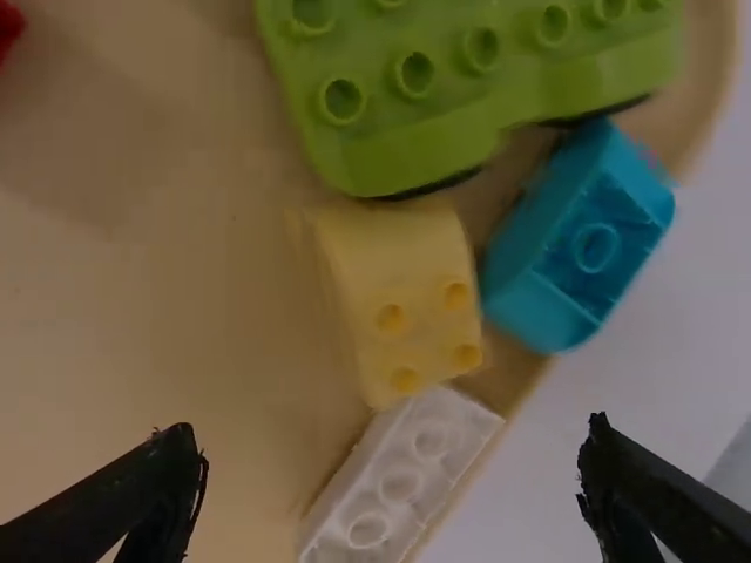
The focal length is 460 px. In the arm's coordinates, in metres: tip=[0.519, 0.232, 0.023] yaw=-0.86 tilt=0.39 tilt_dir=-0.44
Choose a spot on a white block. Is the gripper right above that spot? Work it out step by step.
White block: at (404, 476)
Spot straight below the gripper: (360, 405)
Offset right in the picture ≈ 0.014 m
Offset up in the picture ≈ -0.029 m
Picture right, in the arm's axes = (cos(yaw), sin(yaw)) = (cos(-0.86), sin(-0.86)) = (0.652, -0.758)
Picture up, in the arm's axes = (-sin(yaw), cos(yaw)) = (0.758, 0.652)
Move = offset right × picture right + offset up × picture up = 0.014 × (0.652, -0.758) + (-0.029) × (0.758, 0.652) = (-0.013, -0.030) m
Goal = tip + move = (0.519, 0.232) + (-0.013, -0.030) = (0.506, 0.202) m
Distance to move = √((-0.013)² + (-0.030)²) = 0.033 m
Lined up (within 0.02 m)? 0.033 ≥ 0.02, so no
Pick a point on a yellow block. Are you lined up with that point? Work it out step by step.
Yellow block: at (412, 310)
Spot straight below the gripper: (360, 405)
Offset right in the picture ≈ 0.012 m
Offset up in the picture ≈ 0.025 m
Picture right, in the arm's axes = (cos(yaw), sin(yaw)) = (cos(-0.86), sin(-0.86)) = (0.652, -0.758)
Picture up, in the arm's axes = (-sin(yaw), cos(yaw)) = (0.758, 0.652)
Move = offset right × picture right + offset up × picture up = 0.012 × (0.652, -0.758) + 0.025 × (0.758, 0.652) = (0.027, 0.007) m
Goal = tip + move = (0.519, 0.232) + (0.027, 0.007) = (0.546, 0.239) m
Distance to move = √(0.027² + 0.007²) = 0.028 m
Lined up (within 0.02 m)? 0.028 ≥ 0.02, so no
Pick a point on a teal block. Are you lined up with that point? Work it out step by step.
Teal block: at (580, 235)
Spot straight below the gripper: (360, 405)
Offset right in the picture ≈ 0.057 m
Offset up in the picture ≈ 0.039 m
Picture right, in the arm's axes = (cos(yaw), sin(yaw)) = (cos(-0.86), sin(-0.86)) = (0.652, -0.758)
Picture up, in the arm's axes = (-sin(yaw), cos(yaw)) = (0.758, 0.652)
Move = offset right × picture right + offset up × picture up = 0.057 × (0.652, -0.758) + 0.039 × (0.758, 0.652) = (0.067, -0.018) m
Goal = tip + move = (0.519, 0.232) + (0.067, -0.018) = (0.586, 0.214) m
Distance to move = √(0.067² + (-0.018)²) = 0.069 m
Lined up (within 0.02 m)? 0.069 ≥ 0.02, so no
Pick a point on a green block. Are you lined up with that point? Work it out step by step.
Green block: at (399, 94)
Spot straight below the gripper: (360, 405)
Offset right in the picture ≈ 0.008 m
Offset up in the picture ≈ 0.071 m
Picture right, in the arm's axes = (cos(yaw), sin(yaw)) = (cos(-0.86), sin(-0.86)) = (0.652, -0.758)
Picture up, in the arm's axes = (-sin(yaw), cos(yaw)) = (0.758, 0.652)
Move = offset right × picture right + offset up × picture up = 0.008 × (0.652, -0.758) + 0.071 × (0.758, 0.652) = (0.059, 0.040) m
Goal = tip + move = (0.519, 0.232) + (0.059, 0.040) = (0.578, 0.272) m
Distance to move = √(0.059² + 0.040²) = 0.071 m
Lined up (within 0.02 m)? 0.071 ≥ 0.02, so no
